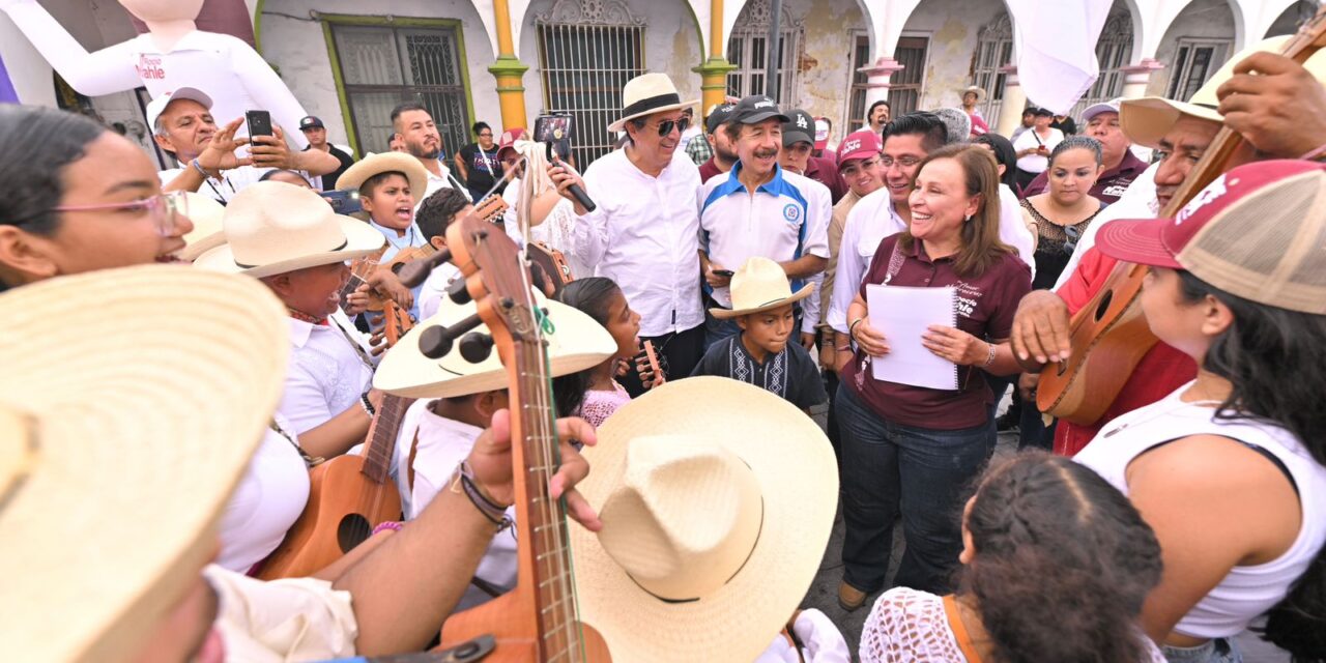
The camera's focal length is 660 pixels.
Ignore everything else; how wide is the man in white hat @ x=646, y=222, in metres? Number only.

0.46

Ignore everything else; how wide is the child wearing straw hat @ x=766, y=337, in metres? Number only.

0.33

Ignore everything else; how wide is the guitar @ x=348, y=488, in metres? Number only.

0.19

Looking at this photo, what's the depth of the straw cowboy hat @ x=487, y=374, in metres? Number only.

1.15

How far does the straw cowboy hat @ x=487, y=374 extend at its longest, in metres? Number only.

0.44

